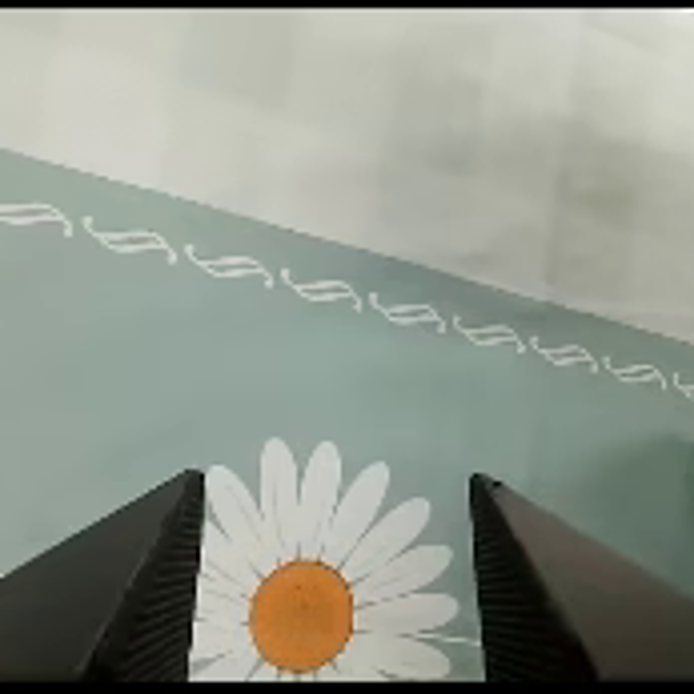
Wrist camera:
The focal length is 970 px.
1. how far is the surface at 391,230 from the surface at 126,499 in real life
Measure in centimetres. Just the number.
13.5
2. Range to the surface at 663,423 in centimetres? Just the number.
39.5
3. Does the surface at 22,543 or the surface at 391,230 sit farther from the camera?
surface at 391,230
